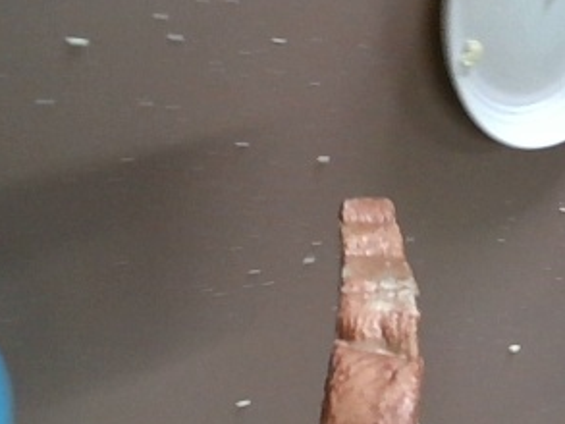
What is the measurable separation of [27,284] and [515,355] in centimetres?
40.3

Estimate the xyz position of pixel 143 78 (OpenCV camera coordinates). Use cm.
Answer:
(-6.1, -6.1, 35.6)

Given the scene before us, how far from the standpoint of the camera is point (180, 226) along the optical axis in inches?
15.62

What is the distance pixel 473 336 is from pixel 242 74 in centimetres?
30.0

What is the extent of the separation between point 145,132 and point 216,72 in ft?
0.145

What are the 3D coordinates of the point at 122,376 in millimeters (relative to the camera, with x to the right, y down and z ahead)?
(-83, 87, 417)

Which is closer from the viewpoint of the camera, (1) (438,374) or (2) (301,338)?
(2) (301,338)

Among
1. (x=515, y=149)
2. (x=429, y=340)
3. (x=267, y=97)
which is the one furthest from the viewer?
(x=429, y=340)

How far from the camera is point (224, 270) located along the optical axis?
0.422m

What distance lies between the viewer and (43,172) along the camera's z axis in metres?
0.351

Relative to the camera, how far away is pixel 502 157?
49.9 cm

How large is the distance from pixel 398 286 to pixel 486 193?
0.373 meters

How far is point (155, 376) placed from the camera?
0.427m

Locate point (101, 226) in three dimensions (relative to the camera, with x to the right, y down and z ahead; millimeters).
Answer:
(-84, 7, 375)

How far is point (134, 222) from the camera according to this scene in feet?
1.257

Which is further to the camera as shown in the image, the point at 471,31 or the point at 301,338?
the point at 301,338

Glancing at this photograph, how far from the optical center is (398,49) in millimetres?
419

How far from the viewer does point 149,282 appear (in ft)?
1.316

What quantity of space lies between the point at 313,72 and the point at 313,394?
0.218 meters

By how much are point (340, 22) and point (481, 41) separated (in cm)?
9.9

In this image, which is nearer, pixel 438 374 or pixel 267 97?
pixel 267 97

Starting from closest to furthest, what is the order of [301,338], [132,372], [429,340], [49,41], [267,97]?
1. [49,41]
2. [267,97]
3. [132,372]
4. [301,338]
5. [429,340]

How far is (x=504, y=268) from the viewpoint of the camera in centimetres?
55.1
